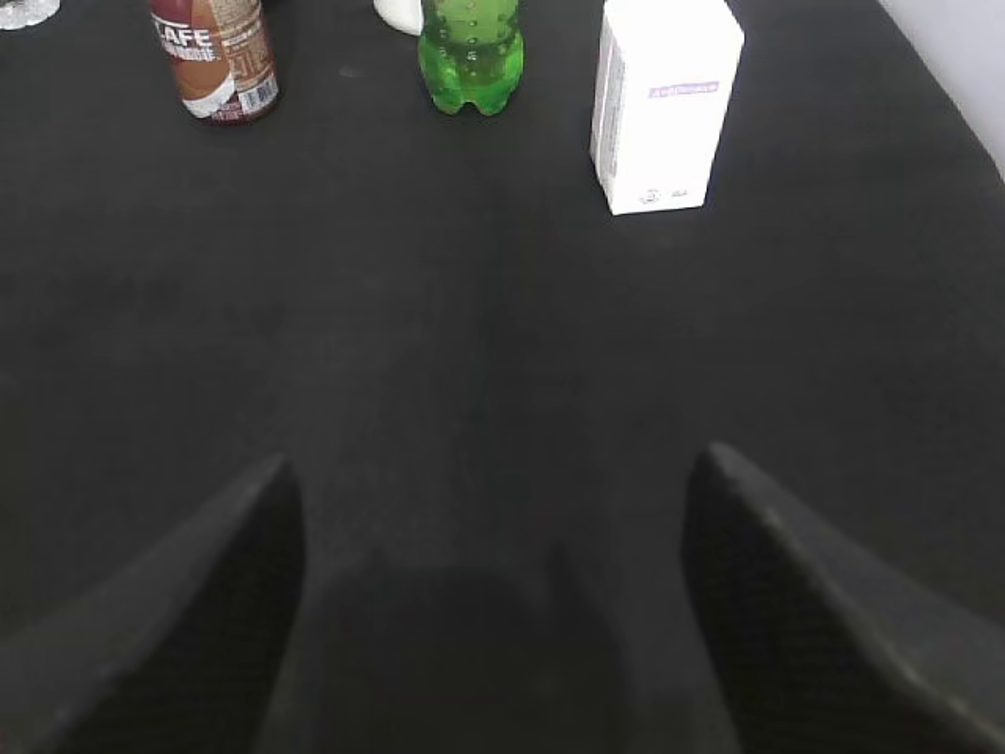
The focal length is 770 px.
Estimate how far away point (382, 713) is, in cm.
25.1
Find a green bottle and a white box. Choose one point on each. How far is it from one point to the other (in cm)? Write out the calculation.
Green bottle: pixel (473, 40), depth ≈ 40.4 cm
White box: pixel (668, 51), depth ≈ 32.4 cm
Gap in the image plane ≈ 9.2 cm
Depth gap = 40.4 - 32.4 = 8.0 cm
Total distance = √(gap in the image plane² + depth gap²) = √(9.2² + 8.0²) = 12.2 cm
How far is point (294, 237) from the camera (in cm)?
37.3
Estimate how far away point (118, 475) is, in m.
0.30
